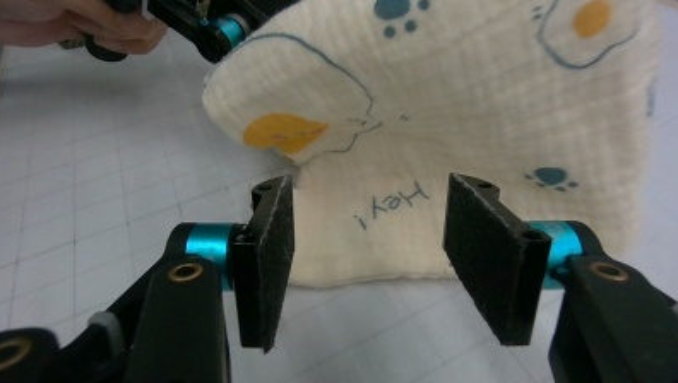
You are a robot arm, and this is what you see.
nearer of the surface at [582, 330] and the surface at [89, 96]	the surface at [582, 330]
the surface at [161, 231] distance from lens	17.0 centimeters
estimated depth of the surface at [237, 16]	16.1 centimeters
depth at the surface at [243, 88]	12.9 centimeters
the surface at [59, 327] distance to camera	14.1 centimeters
range to the surface at [312, 264]	15.6 centimeters
